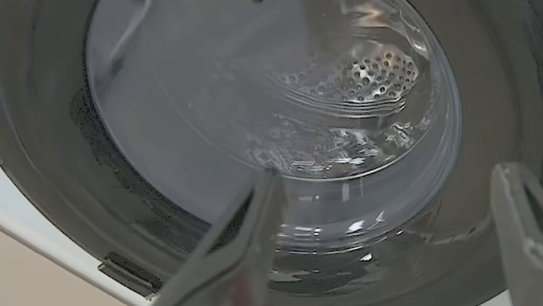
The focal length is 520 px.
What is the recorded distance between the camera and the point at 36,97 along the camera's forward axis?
42.5 cm

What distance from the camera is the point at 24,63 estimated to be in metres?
0.403

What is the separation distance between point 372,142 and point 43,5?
9.97 inches

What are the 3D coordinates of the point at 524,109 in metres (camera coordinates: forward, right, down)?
(0.290, 0.151, -0.024)

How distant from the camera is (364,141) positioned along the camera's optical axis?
0.423m

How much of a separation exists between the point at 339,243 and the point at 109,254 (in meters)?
0.204

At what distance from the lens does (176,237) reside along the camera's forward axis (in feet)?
1.624

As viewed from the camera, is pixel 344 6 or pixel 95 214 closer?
pixel 344 6

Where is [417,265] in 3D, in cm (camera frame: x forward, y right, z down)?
(41.3, 11.7, 9.1)

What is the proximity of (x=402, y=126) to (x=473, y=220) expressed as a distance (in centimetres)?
9.0

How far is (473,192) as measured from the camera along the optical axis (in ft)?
1.157

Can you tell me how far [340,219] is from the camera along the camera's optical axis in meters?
0.449

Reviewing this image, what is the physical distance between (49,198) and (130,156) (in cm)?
7.4

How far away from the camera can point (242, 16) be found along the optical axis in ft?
1.250

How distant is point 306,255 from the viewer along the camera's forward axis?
46.4 cm

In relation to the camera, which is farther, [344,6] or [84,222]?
[84,222]

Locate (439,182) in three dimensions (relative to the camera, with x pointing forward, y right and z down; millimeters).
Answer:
(374, 124, 24)

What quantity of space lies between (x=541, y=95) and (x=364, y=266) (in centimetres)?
21.8

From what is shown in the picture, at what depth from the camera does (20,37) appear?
1.275 feet

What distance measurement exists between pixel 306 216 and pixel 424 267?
0.112 m
